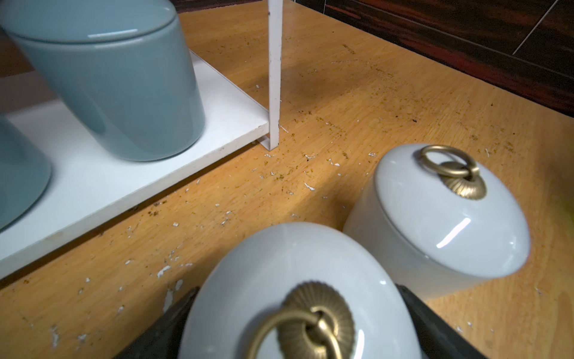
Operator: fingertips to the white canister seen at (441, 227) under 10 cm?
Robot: Yep
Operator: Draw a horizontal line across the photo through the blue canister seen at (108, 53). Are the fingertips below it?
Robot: Yep
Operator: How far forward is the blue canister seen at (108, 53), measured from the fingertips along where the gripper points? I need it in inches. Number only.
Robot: 1.7
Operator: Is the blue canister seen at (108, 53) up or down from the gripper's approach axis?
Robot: up
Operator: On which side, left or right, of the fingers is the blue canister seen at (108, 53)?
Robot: left
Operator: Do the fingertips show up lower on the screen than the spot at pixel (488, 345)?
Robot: Nope
